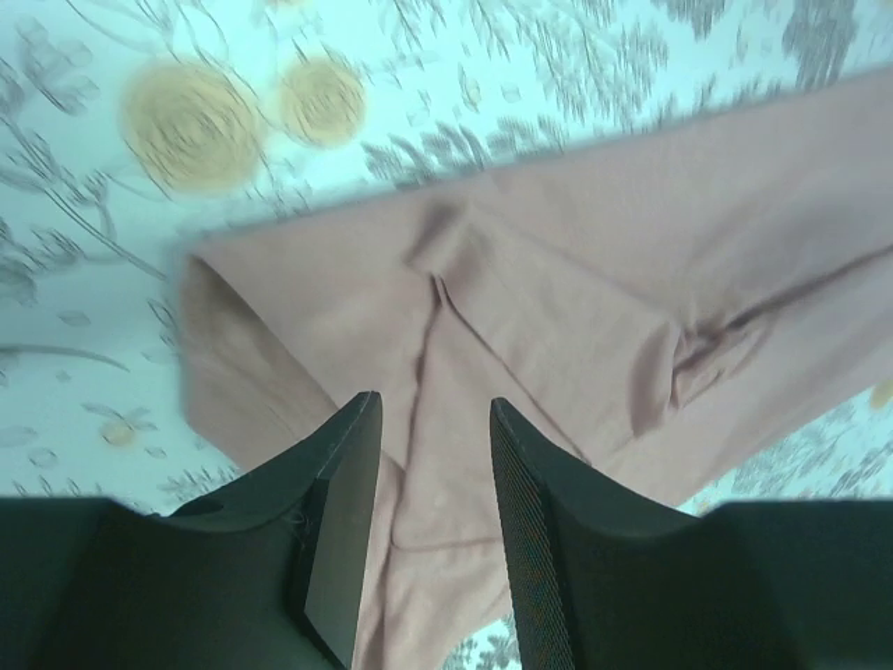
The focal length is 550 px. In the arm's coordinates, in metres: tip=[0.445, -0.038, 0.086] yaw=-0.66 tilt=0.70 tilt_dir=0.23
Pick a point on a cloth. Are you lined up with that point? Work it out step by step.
Cloth: at (671, 293)
Going straight down, the gripper lands at: (346, 331)
Gap right in the picture ~ 0.178 m
Gap up in the picture ~ -0.007 m, ignoring height (the point only appears above the landing spot because of the viewpoint)
Picture right, in the arm's axes = (cos(yaw), sin(yaw)) = (cos(-0.66), sin(-0.66)) = (0.790, -0.613)
Picture up, in the arm's axes = (-sin(yaw), cos(yaw)) = (0.613, 0.790)
Move = gap right * picture right + gap up * picture up = 0.178 * (0.790, -0.613) + (-0.007) * (0.613, 0.790) = (0.136, -0.115) m
Goal = tip + move = (0.445, -0.038) + (0.136, -0.115) = (0.581, -0.153) m
Length of the move = sqrt(0.136**2 + (-0.115)**2) = 0.178 m
Lined up (within 0.02 m)? 0.178 >= 0.02, so no
